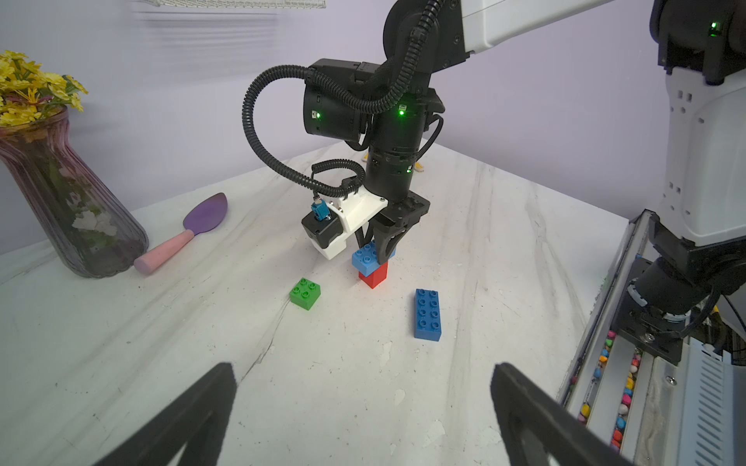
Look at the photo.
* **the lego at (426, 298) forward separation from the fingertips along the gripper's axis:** 23.6 cm.
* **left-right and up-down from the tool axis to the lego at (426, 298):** Right: 8.4 cm, down: 16.8 cm.
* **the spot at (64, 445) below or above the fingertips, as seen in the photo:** Below.
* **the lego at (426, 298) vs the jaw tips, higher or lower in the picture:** Higher.
